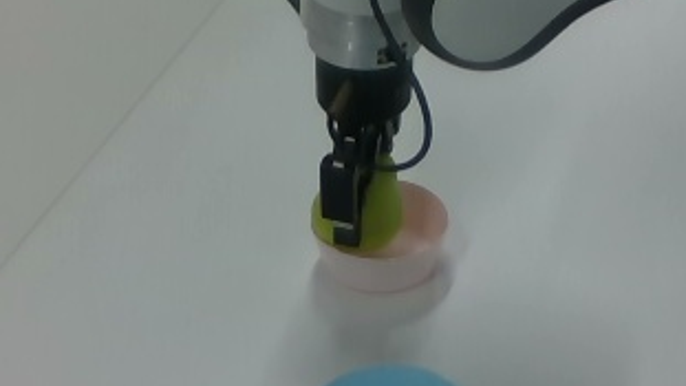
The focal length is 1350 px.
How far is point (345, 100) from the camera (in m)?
0.998
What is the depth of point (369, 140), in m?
1.036
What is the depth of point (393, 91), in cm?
99.5
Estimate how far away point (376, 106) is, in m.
0.998
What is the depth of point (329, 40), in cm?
96.3
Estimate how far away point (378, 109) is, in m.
1.000
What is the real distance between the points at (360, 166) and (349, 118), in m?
0.052
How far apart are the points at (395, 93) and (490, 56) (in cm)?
16.1
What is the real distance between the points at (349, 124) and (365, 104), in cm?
2.2
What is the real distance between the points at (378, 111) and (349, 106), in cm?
2.2
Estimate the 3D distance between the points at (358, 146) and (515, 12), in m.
0.227
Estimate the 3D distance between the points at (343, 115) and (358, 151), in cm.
3.1
